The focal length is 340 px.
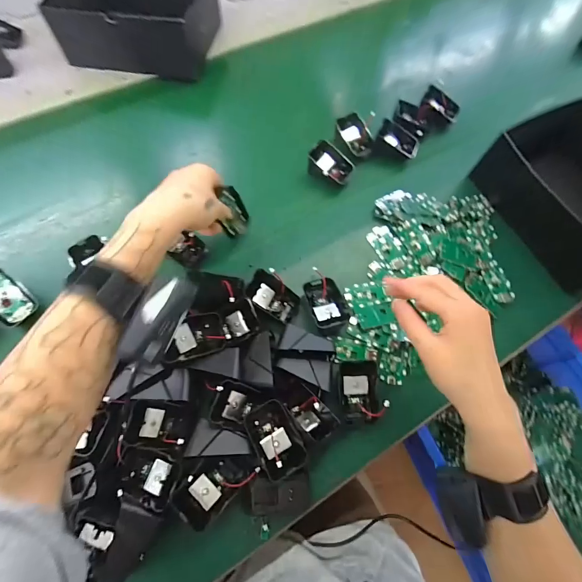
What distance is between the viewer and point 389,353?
410 mm

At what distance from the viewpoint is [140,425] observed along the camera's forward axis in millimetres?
338

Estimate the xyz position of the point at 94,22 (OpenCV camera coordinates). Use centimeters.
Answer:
(-31.2, -42.5, 53.2)

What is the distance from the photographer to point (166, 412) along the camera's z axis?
36.0 cm

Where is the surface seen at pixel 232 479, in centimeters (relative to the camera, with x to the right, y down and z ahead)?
(-6.0, 19.3, 34.4)

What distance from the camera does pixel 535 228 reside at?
54.0 cm

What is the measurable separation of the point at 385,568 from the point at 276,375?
0.258 m

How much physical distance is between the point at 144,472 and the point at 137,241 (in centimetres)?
23.3

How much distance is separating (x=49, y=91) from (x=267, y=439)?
679 millimetres

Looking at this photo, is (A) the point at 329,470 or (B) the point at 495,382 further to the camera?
(A) the point at 329,470

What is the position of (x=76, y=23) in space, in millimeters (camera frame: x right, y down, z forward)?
(-342, -425, 534)

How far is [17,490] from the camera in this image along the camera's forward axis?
0.198 meters

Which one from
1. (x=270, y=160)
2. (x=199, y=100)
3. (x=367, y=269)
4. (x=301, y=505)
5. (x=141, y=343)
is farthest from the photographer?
(x=270, y=160)

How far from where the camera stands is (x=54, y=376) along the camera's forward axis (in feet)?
0.712

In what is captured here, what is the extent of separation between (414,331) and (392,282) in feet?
0.197

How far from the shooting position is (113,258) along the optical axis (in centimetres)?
26.2

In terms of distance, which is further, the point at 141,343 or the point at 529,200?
the point at 529,200

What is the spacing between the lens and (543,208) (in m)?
0.522

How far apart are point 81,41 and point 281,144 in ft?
1.229

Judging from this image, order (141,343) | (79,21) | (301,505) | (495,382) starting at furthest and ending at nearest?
(79,21), (301,505), (495,382), (141,343)

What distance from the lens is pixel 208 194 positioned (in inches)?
13.10

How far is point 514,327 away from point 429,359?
0.959ft

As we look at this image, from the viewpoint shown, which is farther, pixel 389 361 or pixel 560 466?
pixel 560 466
